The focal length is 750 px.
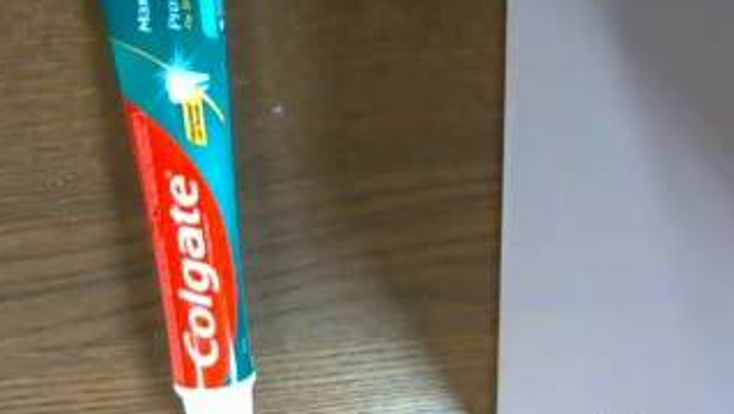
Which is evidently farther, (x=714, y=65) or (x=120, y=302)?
(x=120, y=302)

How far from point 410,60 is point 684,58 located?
0.228ft

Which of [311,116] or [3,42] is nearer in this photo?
[3,42]

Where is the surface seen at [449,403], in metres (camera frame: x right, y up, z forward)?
(0.024, -0.059, 0.231)

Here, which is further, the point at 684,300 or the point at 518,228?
the point at 518,228

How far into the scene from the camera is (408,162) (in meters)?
0.210

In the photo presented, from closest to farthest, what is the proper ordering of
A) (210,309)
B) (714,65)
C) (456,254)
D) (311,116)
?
(714,65)
(210,309)
(311,116)
(456,254)

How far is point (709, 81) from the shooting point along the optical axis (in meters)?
0.150

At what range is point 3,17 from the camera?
0.538 feet

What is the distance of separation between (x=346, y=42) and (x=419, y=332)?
86mm

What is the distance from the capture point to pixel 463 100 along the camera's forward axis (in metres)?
0.211

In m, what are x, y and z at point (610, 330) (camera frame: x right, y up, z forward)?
(0.054, -0.028, 0.183)

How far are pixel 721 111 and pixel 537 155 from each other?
0.198 feet

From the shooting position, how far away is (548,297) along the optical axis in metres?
0.205

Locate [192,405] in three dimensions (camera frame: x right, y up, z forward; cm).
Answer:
(-4.4, -5.0, 18.2)

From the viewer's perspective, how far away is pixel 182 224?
171mm

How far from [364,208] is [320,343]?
0.040m

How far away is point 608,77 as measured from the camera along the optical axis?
176mm

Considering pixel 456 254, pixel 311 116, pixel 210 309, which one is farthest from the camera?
pixel 456 254

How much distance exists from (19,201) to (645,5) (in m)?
0.147

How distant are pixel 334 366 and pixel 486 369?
4.8cm

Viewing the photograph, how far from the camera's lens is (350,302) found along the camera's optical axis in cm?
21.3

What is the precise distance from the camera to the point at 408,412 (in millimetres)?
227
